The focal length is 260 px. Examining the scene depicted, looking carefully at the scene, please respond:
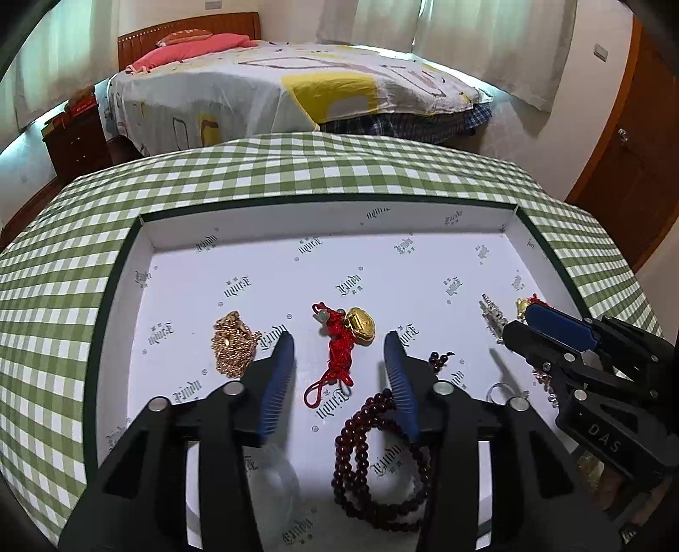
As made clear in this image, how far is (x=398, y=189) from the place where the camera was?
24.2 cm

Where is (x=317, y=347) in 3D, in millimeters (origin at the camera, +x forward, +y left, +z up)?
(141, 12, -40)

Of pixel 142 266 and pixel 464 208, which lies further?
pixel 464 208

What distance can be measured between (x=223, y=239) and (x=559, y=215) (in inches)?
17.94

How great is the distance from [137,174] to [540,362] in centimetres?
40.3

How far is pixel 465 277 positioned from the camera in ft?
0.613

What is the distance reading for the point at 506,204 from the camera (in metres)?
0.209

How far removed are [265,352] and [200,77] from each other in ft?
1.878

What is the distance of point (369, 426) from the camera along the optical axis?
0.112 meters

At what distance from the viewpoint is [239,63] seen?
420 mm

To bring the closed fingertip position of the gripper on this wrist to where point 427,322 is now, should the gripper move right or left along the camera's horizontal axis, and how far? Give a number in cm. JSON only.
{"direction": "right", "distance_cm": 5.6}

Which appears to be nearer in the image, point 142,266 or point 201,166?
point 142,266

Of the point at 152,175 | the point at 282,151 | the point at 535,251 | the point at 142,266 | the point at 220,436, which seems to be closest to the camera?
the point at 220,436

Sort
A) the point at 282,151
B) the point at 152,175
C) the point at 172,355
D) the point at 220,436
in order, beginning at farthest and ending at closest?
the point at 282,151 → the point at 152,175 → the point at 172,355 → the point at 220,436

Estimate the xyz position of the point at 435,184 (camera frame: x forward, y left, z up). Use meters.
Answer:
(0.259, -0.104, 0.097)

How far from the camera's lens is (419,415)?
0.224ft

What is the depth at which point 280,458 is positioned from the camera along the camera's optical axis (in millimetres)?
100

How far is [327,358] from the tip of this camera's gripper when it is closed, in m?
0.015

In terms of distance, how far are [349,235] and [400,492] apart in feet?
0.568

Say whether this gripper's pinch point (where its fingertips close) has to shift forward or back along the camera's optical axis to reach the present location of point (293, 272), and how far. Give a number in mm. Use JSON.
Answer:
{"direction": "forward", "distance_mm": 39}

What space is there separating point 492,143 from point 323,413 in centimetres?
172.6

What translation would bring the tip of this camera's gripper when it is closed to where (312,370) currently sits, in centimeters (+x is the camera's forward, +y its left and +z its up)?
(0.2, 1.4, -1.6)

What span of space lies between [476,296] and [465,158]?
337 millimetres

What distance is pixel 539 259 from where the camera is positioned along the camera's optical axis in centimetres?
19.0

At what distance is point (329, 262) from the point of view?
17.8 centimetres

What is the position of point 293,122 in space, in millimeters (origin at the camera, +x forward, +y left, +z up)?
(331, 68, 222)

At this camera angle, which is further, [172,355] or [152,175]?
[152,175]
